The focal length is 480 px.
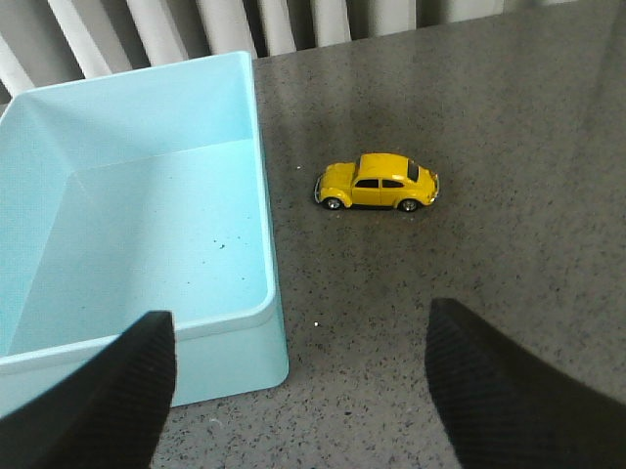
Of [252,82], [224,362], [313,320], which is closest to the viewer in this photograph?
[224,362]

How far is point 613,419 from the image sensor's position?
68 millimetres

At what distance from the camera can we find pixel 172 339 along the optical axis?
4.31 inches

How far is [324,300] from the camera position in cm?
37.8

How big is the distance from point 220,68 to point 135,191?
0.155 meters

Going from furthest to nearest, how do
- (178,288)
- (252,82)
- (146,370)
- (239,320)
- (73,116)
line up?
(73,116) → (252,82) → (178,288) → (239,320) → (146,370)

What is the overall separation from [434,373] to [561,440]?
0.045m

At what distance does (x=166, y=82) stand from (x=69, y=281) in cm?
21.2

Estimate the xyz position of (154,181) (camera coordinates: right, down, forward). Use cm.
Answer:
(-17.0, -3.4, 51.2)

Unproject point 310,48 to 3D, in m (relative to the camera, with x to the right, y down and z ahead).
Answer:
(-0.005, -0.243, 0.710)

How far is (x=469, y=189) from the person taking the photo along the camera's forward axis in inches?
17.53

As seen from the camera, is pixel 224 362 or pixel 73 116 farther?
pixel 73 116

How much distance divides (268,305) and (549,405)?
7.59 inches

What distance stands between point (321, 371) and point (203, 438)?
87 millimetres

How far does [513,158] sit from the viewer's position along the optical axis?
0.464 meters

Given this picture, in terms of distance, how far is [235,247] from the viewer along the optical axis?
42.9 centimetres

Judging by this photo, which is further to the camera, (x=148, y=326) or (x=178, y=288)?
(x=178, y=288)

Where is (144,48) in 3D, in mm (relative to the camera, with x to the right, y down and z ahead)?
(-240, -234, 685)

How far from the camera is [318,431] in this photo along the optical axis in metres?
0.308

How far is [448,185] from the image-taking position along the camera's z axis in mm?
453

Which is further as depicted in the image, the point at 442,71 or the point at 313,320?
the point at 442,71

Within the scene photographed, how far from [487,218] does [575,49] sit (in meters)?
0.311

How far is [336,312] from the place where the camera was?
0.369 meters
